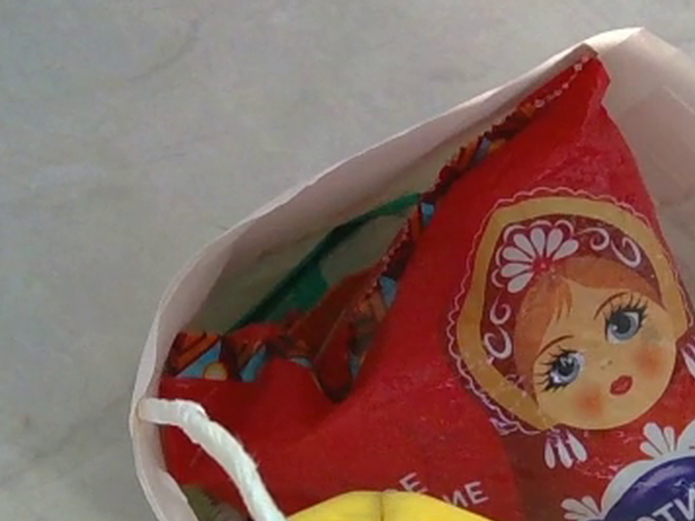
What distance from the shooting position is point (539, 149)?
0.220 meters

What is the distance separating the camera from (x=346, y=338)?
0.238 meters

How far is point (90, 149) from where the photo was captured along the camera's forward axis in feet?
1.417

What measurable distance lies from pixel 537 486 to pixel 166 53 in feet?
1.168

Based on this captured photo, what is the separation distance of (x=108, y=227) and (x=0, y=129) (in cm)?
7.9

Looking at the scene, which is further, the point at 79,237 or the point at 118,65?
the point at 118,65

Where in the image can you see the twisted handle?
[262,496]

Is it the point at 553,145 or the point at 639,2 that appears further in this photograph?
the point at 639,2

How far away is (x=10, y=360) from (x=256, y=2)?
26.5cm

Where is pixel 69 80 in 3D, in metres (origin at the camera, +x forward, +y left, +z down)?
(0.441, 0.159, -0.103)

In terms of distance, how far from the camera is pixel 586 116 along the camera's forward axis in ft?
0.719

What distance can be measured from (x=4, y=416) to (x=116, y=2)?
249 millimetres

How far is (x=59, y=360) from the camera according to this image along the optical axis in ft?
1.289

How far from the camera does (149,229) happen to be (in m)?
0.427

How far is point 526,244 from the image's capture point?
8.26 inches

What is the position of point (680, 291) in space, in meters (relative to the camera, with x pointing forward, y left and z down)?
(0.211, -0.094, 0.009)

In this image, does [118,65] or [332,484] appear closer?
[332,484]

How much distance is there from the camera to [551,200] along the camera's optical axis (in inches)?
8.37

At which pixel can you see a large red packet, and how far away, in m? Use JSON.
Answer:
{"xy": [545, 360], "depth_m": 0.203}
